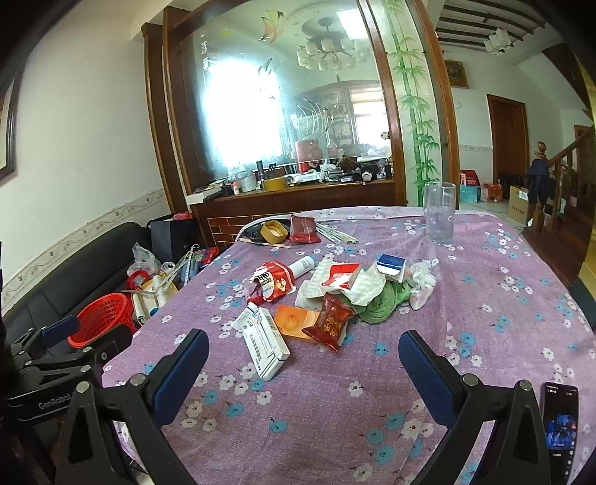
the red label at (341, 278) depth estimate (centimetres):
30.6
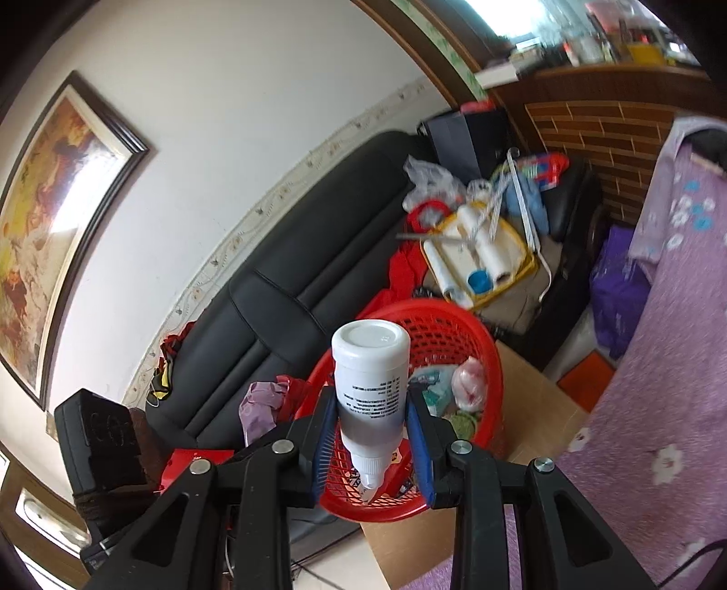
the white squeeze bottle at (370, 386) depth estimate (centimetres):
9.8
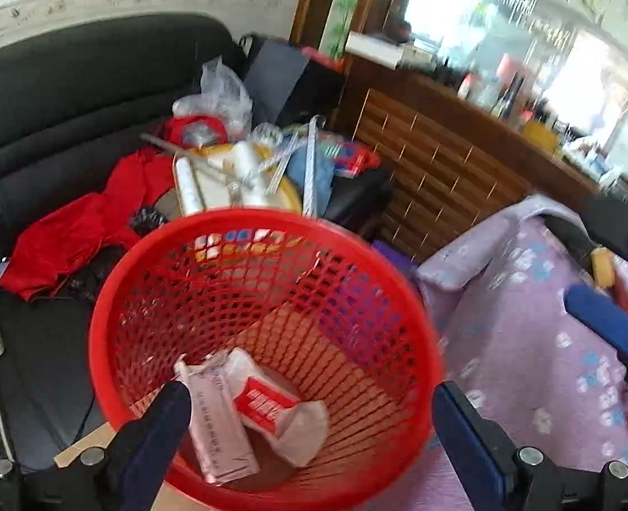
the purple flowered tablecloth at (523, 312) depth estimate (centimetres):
31.1
